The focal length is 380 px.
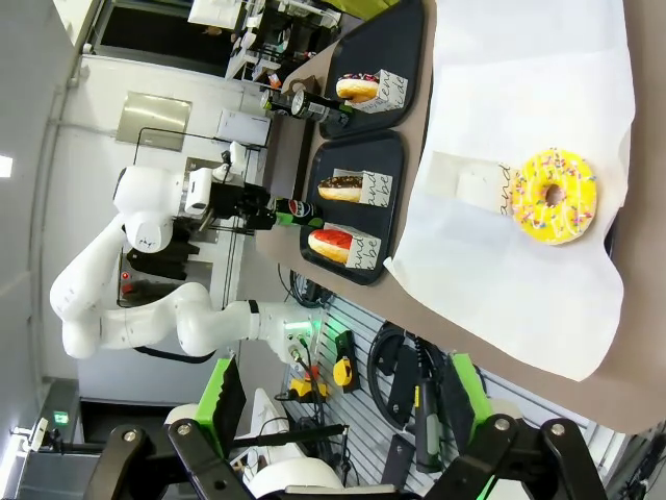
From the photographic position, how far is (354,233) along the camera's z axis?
595 millimetres

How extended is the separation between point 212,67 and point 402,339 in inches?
130.41

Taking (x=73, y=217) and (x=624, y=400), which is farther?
(x=73, y=217)

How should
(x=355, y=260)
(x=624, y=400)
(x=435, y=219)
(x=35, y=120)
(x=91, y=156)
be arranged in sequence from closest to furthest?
(x=624, y=400)
(x=435, y=219)
(x=355, y=260)
(x=35, y=120)
(x=91, y=156)

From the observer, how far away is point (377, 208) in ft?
1.923

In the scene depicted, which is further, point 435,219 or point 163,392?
point 163,392

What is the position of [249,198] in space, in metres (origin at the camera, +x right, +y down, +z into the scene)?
(-0.136, -0.110, 0.643)

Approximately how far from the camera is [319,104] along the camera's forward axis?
665mm

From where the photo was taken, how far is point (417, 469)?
0.600m

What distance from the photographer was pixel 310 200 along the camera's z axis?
0.792 meters

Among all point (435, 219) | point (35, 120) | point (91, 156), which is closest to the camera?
point (435, 219)

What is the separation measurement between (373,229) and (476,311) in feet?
0.799

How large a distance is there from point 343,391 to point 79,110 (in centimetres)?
315.4

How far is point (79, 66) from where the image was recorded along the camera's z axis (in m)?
2.463

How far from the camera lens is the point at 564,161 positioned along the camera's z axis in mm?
282

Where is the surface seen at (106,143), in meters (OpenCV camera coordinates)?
(-1.844, -0.991, 2.701)

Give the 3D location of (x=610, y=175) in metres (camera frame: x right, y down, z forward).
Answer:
(0.242, -0.074, 0.255)

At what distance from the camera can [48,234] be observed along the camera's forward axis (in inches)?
103.45

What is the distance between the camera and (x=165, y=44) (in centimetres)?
289.6

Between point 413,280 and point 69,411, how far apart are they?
11.294 feet

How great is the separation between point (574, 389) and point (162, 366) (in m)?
3.438

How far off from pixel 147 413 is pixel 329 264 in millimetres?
3321

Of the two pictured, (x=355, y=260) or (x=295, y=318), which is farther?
(x=295, y=318)
